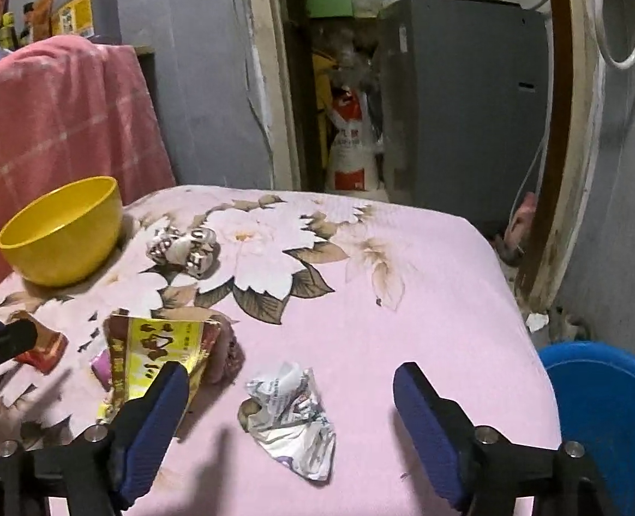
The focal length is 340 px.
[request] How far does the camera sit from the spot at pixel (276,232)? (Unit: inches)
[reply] 9.5 inches from the camera.
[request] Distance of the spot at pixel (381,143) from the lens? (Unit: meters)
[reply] The spot at pixel (381,143) sits about 1.498 meters away.
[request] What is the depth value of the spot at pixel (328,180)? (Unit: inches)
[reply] It's about 62.5 inches away.
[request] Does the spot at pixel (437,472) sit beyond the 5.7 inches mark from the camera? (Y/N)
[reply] N.
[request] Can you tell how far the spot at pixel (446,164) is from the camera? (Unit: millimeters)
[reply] It's roughly 989 millimeters from the lens.
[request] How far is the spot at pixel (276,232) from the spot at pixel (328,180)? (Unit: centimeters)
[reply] About 139.5 centimeters, straight-line.
